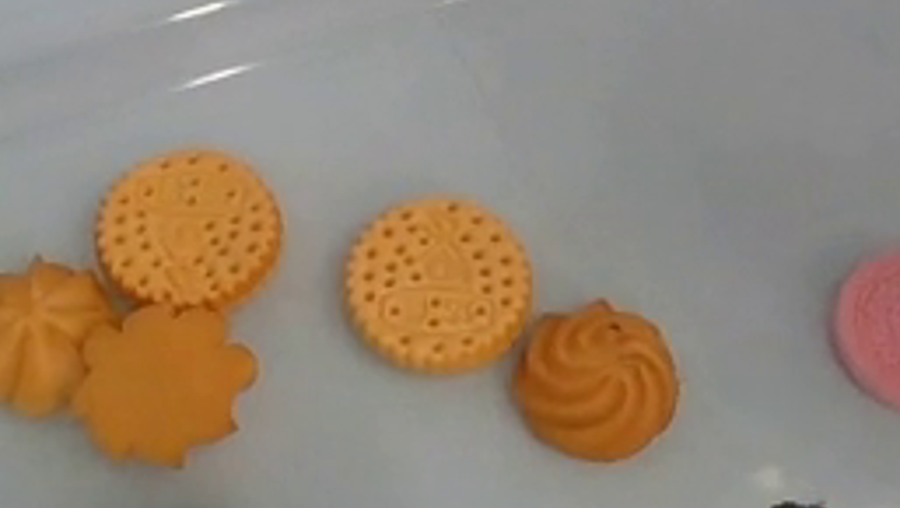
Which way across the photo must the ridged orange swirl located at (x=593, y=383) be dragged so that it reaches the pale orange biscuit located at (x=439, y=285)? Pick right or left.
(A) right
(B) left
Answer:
(B)
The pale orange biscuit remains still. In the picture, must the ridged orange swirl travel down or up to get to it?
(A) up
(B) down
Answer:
(A)
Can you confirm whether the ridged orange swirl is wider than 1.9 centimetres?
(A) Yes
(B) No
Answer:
(A)
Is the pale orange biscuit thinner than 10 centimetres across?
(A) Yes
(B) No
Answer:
(A)
